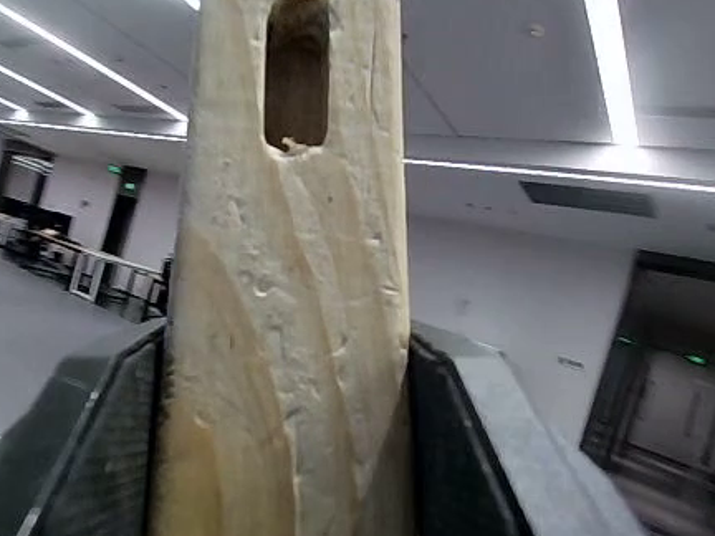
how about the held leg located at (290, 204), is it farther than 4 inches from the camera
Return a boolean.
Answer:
False
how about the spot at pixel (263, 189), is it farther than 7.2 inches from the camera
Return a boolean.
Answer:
False
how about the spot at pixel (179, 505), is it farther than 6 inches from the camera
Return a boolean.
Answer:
False
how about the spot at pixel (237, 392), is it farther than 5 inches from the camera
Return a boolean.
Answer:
False
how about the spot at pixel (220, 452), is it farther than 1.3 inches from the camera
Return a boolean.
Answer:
True
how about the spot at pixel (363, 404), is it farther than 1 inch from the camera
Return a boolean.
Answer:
True
